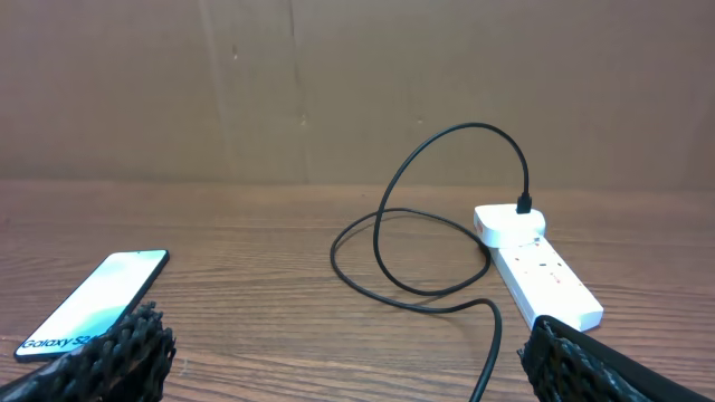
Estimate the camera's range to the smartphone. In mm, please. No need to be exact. 394 millimeters from the camera.
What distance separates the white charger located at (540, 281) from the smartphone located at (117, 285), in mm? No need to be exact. It comes to 439 millimeters.
